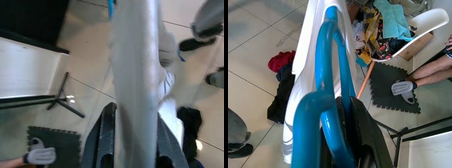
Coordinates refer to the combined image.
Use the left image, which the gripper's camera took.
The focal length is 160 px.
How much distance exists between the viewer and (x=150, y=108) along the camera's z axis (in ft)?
0.213

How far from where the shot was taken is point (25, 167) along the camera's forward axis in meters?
0.996

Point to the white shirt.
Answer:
(136, 89)

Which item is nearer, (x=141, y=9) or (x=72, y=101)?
(x=141, y=9)

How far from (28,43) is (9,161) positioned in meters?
0.715

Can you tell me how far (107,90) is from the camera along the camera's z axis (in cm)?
109.6

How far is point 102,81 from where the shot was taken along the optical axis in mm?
1106

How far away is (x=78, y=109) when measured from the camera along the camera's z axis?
120.2 cm

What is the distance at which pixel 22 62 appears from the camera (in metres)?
0.915

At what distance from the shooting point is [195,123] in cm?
82.4

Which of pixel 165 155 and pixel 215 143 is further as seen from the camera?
pixel 215 143

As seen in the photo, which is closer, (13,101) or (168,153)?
(168,153)

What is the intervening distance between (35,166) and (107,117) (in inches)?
47.38

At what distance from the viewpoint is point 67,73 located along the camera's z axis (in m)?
1.232

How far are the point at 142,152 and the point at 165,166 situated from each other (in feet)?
0.036

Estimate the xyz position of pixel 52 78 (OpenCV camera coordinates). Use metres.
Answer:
(-0.424, -0.037, 1.139)

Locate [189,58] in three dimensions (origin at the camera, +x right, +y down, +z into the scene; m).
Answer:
(0.435, -0.142, 0.871)
